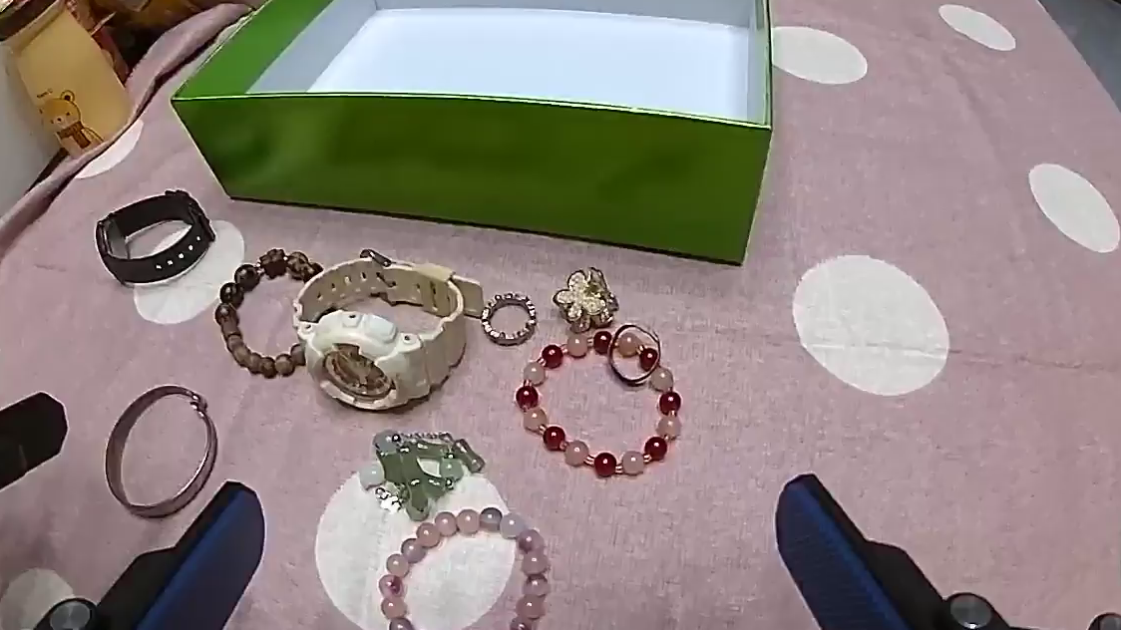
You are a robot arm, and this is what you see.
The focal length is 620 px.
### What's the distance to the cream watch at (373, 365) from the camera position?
Approximately 216 mm

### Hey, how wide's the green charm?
Approximately 34 mm

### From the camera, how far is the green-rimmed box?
Approximately 336 mm

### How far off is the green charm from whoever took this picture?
Approximately 193 mm

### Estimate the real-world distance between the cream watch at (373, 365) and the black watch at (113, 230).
Approximately 202 mm

